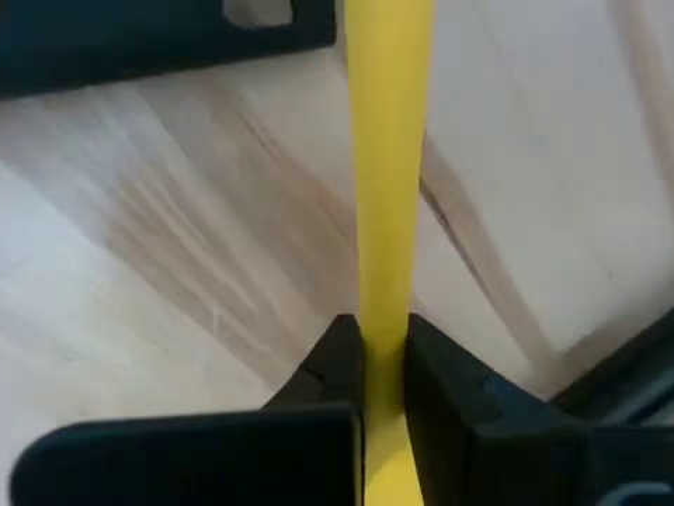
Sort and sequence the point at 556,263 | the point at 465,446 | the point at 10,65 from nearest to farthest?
the point at 465,446 → the point at 10,65 → the point at 556,263

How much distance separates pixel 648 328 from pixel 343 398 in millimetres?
167

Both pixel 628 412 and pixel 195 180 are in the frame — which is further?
pixel 628 412

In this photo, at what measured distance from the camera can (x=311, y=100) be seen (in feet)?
0.438

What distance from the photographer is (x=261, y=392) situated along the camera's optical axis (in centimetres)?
15.5

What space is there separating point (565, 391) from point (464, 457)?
0.460 feet

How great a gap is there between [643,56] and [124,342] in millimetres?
192

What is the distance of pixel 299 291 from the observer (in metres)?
0.148

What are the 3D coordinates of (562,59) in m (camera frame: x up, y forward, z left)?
(0.062, 0.143, -0.072)

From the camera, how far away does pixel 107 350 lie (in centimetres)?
14.2

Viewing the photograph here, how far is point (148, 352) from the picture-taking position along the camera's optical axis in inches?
5.70

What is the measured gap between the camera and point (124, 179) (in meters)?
0.131

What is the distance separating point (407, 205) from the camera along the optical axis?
0.259 feet

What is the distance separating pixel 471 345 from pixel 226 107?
0.377ft

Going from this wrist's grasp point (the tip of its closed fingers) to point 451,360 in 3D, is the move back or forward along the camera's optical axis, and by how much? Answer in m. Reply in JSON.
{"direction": "back", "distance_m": 0.031}

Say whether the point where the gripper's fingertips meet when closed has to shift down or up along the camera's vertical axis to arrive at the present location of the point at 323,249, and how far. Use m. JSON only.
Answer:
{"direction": "up", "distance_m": 0.021}

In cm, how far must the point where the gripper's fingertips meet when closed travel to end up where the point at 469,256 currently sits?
5.9

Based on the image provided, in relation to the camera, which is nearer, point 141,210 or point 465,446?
point 465,446

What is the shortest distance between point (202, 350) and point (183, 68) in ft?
0.277

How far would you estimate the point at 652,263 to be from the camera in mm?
169

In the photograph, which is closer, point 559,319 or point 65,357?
point 65,357

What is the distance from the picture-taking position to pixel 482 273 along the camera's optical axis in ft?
0.516

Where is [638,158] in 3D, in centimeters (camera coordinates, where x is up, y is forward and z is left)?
(3.4, 15.7, -10.7)

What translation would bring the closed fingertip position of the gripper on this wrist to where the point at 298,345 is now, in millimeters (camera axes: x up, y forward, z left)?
(-11, 44, 26)

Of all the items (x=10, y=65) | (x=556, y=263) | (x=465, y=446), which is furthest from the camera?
(x=556, y=263)

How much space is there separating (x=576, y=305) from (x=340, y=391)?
13.5cm

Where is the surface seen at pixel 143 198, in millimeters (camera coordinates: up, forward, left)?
(16, 133, 56)
